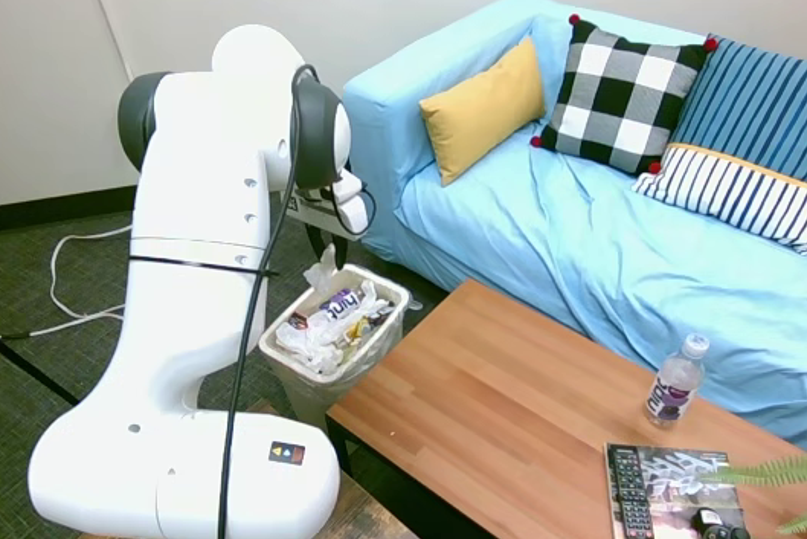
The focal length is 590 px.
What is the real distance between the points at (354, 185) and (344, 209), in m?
0.049
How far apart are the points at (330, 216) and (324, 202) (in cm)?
3.6
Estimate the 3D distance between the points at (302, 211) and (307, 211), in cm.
1.5
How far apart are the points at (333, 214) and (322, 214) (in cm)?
2.8
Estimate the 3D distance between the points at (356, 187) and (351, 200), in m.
0.026
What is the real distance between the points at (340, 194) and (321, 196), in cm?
4.1
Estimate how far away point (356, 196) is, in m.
1.078
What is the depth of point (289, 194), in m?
1.152
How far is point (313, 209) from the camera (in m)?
1.126
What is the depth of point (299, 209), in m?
1.155
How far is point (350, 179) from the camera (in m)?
1.071
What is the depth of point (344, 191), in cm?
104.7
